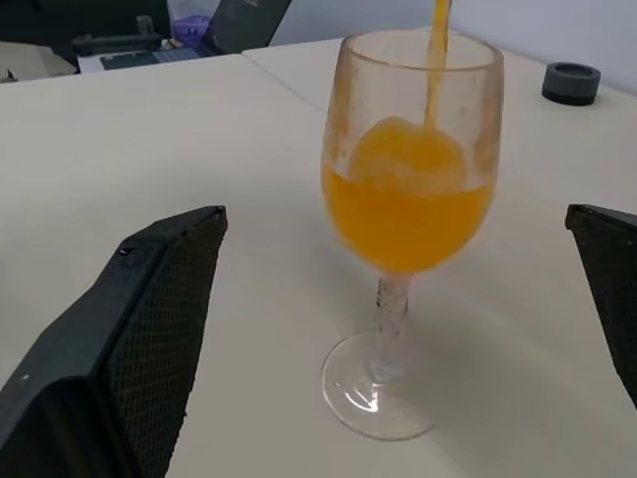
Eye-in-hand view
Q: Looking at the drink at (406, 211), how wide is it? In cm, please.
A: 5.7 cm
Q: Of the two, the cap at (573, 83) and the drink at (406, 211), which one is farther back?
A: the cap
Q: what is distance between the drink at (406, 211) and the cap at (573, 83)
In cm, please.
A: 48.7 cm
